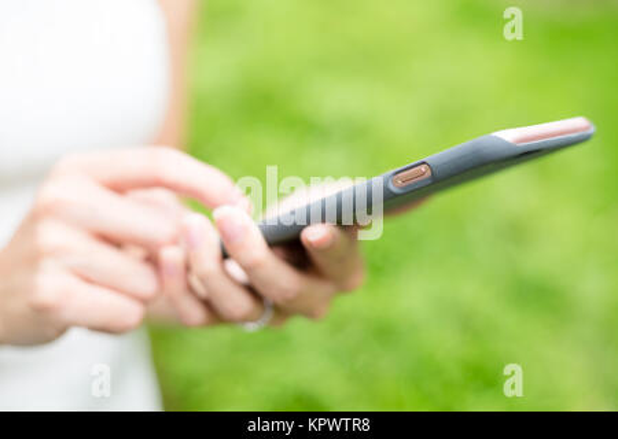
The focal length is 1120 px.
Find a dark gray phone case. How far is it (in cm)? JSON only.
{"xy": [437, 180], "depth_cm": 40.0}
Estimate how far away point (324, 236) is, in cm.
45.0
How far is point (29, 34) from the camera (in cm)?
51.8
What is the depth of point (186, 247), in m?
0.49
